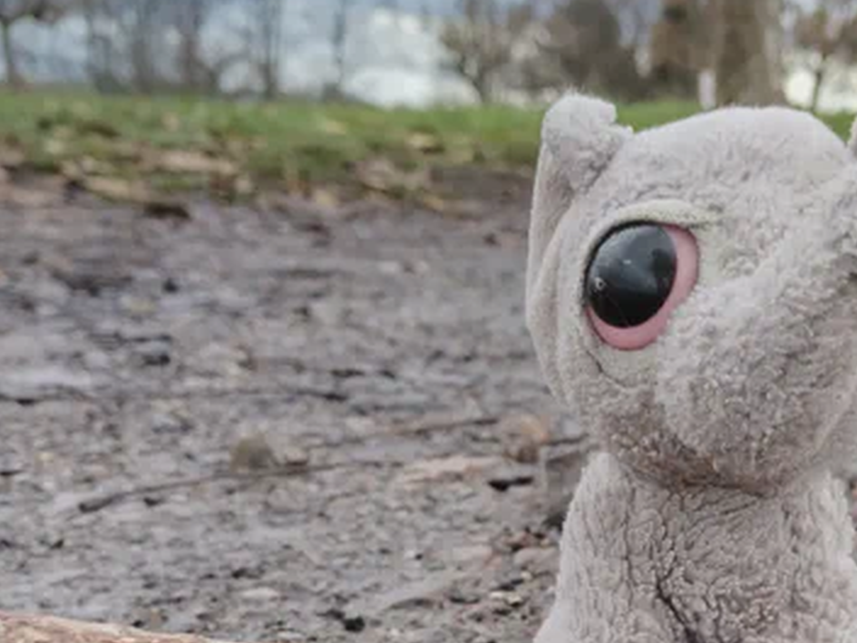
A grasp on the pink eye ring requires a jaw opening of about three centimetres.
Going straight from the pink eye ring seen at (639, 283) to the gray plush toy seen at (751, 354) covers four centimetres.
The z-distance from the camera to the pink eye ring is forty-four centimetres.
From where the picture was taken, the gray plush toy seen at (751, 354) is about forty-two centimetres away.
